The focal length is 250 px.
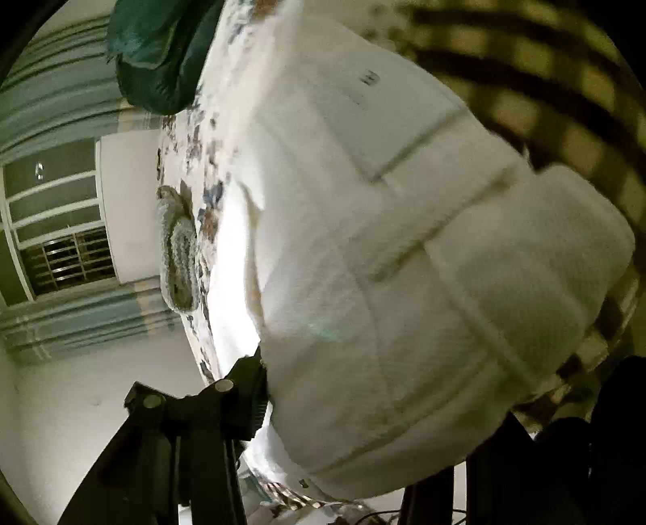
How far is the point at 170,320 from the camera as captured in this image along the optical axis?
1.967 meters

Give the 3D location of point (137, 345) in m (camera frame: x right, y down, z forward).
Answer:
(-1.745, 0.681, 1.771)

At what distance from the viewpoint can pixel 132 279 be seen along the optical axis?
165.2cm

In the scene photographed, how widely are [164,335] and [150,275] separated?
0.621 metres

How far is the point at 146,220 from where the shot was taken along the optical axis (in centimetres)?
146.4

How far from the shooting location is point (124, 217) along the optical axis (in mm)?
1336

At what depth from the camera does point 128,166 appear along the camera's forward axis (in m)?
1.141

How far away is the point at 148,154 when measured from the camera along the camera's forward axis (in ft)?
3.909

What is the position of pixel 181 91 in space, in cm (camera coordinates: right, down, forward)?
(-39.4, -50.7, 46.1)

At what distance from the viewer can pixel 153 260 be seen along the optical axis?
5.566ft

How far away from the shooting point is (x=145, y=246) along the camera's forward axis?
1583 millimetres

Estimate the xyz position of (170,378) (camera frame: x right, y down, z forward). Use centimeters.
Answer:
(-132.1, 91.1, 170.7)

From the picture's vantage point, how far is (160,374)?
5.550 ft

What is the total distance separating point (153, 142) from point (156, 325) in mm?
1587
